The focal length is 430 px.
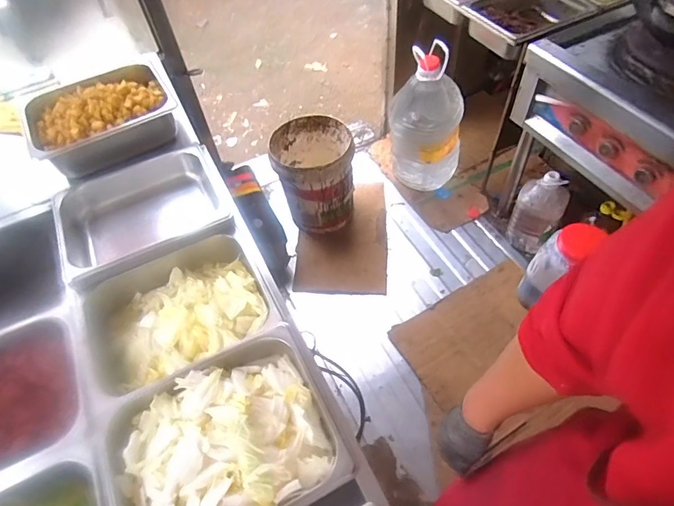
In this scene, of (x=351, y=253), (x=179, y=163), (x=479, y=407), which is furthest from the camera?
(x=351, y=253)

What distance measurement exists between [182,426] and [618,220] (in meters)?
1.327

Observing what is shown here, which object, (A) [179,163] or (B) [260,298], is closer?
(B) [260,298]

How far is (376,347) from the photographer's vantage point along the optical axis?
4.770ft

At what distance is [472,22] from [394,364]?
1127 millimetres

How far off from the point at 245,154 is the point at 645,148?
2.185 metres

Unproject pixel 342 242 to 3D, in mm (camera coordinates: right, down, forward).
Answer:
(23, -43, 1703)

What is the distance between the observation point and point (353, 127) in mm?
2337

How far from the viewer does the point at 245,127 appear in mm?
2816

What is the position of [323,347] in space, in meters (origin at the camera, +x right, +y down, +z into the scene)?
(-0.044, 0.315, 1.455)

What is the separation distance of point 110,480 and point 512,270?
1.370 meters

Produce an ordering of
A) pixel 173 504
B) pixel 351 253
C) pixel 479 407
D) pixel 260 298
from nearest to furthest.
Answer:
pixel 479 407, pixel 173 504, pixel 260 298, pixel 351 253

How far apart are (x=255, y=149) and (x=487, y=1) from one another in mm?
1669

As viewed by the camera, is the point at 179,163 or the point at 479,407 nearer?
the point at 479,407

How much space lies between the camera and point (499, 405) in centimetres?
50.6

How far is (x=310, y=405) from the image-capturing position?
2.211 feet

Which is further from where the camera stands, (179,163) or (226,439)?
(179,163)

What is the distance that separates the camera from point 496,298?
5.015 feet

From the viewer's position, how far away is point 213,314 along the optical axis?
0.789 meters

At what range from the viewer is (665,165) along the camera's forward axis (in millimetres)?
1036

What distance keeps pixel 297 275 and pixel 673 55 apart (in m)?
1.286

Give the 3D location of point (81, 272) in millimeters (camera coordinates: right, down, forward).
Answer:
(-469, 37, 796)

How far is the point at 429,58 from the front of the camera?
147.2 centimetres
